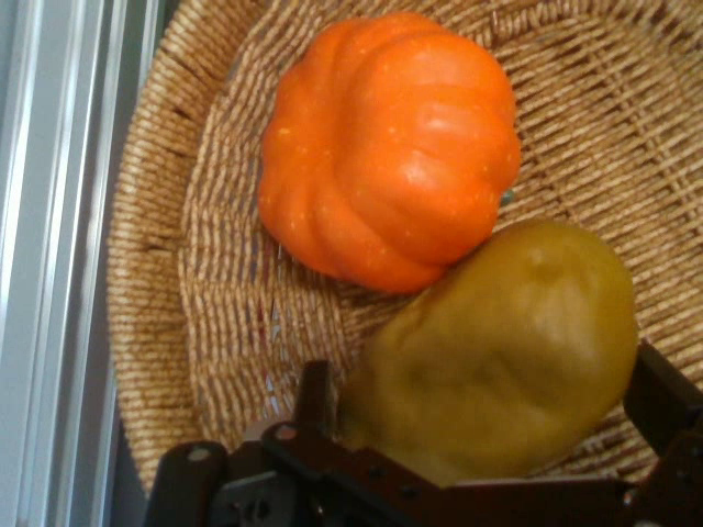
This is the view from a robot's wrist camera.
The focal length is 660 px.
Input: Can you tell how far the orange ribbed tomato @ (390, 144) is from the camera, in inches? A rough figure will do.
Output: The orange ribbed tomato @ (390, 144) sits about 7 in away.
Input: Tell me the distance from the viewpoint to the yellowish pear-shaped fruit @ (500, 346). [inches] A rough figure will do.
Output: Roughly 7 in.
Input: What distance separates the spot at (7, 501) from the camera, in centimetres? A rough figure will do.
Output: Somewhere near 36 cm.
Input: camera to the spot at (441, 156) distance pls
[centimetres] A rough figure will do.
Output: The depth is 18 cm.
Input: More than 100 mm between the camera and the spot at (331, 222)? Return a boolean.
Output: True
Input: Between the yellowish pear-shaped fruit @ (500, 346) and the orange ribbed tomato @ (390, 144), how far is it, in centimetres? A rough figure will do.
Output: roughly 6 cm
